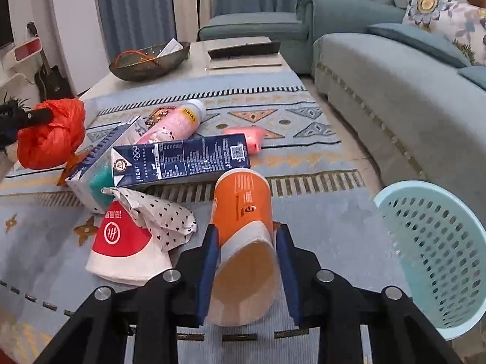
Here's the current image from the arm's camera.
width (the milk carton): 4cm
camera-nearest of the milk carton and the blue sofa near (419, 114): the milk carton
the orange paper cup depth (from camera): 12cm
